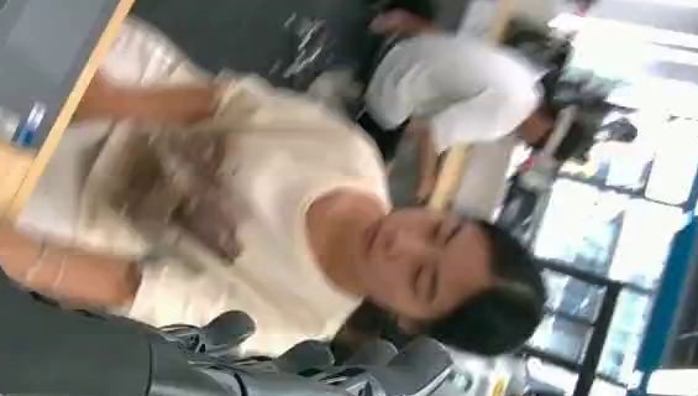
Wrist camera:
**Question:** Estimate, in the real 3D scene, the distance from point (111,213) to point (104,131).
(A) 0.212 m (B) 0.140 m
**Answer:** B

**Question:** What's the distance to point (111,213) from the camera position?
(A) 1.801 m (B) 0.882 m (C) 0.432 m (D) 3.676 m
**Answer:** B

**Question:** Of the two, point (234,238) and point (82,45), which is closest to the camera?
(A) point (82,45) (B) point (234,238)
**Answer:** A

